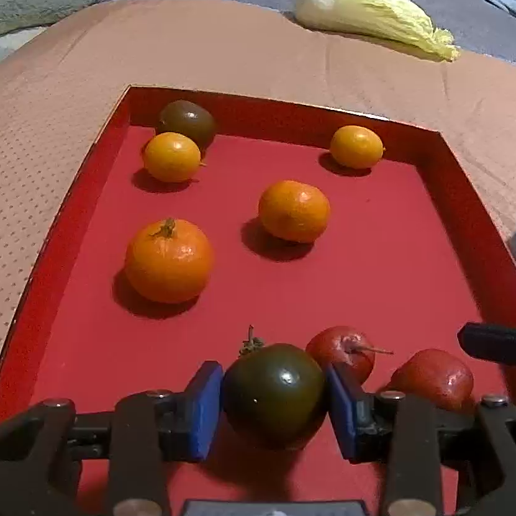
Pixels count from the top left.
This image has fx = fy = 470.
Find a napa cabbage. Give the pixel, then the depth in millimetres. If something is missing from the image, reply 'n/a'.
(375, 15), 511 mm
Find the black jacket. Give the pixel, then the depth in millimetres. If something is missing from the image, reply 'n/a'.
n/a
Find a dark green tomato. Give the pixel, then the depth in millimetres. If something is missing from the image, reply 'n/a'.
(274, 393), 140 mm
